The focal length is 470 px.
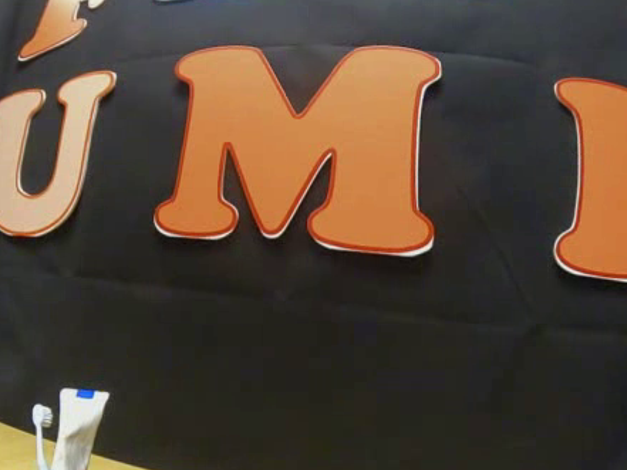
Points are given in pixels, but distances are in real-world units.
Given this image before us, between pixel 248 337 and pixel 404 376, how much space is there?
0.185 metres

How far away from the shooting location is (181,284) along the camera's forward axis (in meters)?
0.521

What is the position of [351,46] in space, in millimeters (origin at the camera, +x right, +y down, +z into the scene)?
(49, -269, 520)

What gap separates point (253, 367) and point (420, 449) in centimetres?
22.6

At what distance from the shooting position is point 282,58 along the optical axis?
0.531 metres

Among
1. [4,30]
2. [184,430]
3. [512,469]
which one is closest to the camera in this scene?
[512,469]

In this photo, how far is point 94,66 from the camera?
58.6 cm

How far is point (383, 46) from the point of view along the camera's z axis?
51.4 cm

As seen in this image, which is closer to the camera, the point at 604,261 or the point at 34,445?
the point at 604,261

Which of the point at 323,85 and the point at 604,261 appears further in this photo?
the point at 323,85

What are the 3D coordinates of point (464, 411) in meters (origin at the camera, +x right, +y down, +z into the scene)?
(0.174, 0.219, 0.456)

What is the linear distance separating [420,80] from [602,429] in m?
0.518

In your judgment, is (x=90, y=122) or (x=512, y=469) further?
(x=90, y=122)

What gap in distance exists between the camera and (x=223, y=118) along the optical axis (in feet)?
1.727

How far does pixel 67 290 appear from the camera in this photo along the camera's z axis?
21.56 inches

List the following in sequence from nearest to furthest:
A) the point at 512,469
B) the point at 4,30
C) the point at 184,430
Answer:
the point at 512,469 < the point at 184,430 < the point at 4,30

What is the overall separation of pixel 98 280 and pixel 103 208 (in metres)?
0.108

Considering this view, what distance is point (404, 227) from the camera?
1.583 ft

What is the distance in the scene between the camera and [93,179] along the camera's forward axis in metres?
0.556

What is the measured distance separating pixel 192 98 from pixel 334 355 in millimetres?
394

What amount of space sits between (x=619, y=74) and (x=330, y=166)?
42.0cm

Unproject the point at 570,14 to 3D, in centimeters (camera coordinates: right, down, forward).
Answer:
(35.6, -36.6, 48.8)

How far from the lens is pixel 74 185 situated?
0.557 metres
